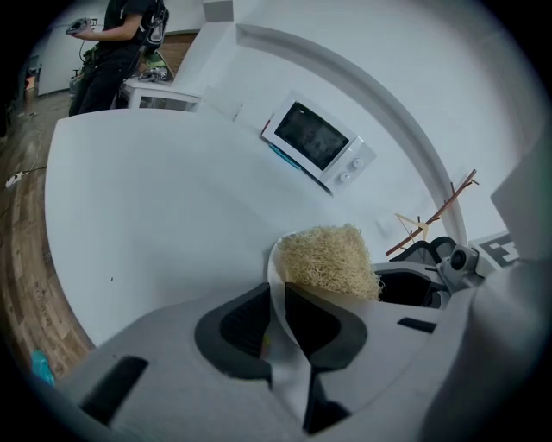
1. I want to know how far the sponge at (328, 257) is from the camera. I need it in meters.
around 0.092 meters
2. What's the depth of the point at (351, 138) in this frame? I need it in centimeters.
around 40.8 centimeters
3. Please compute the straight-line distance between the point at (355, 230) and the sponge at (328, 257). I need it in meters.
around 0.039 meters
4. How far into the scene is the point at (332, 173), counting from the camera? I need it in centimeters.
around 48.8 centimeters
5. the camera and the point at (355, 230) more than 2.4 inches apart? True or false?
true
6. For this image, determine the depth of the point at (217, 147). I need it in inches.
around 9.4 inches
